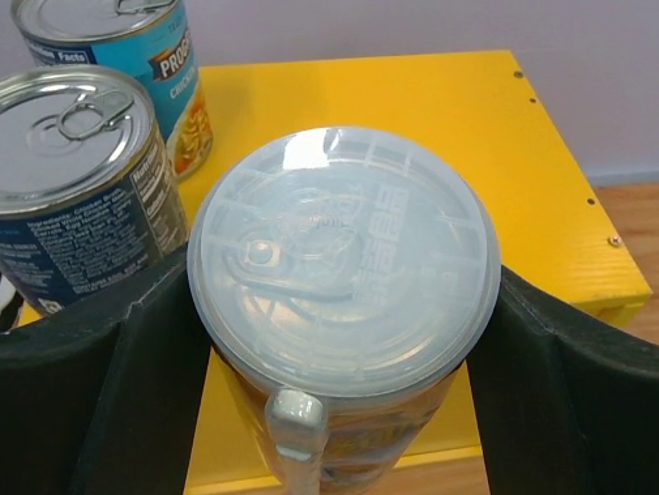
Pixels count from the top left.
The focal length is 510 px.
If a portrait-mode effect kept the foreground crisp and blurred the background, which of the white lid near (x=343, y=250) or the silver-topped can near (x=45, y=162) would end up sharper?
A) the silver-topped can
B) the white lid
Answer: B) the white lid
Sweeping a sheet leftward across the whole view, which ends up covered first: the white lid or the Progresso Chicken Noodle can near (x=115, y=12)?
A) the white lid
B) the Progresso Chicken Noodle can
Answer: A) the white lid
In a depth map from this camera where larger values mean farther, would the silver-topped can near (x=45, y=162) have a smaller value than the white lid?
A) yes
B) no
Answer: B) no
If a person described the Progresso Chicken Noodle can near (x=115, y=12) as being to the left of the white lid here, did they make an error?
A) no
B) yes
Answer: A) no
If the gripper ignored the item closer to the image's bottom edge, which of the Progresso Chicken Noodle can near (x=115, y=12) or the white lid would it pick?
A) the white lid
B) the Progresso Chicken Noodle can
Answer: B) the Progresso Chicken Noodle can
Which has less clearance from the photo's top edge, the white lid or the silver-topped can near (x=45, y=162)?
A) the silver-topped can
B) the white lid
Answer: A) the silver-topped can
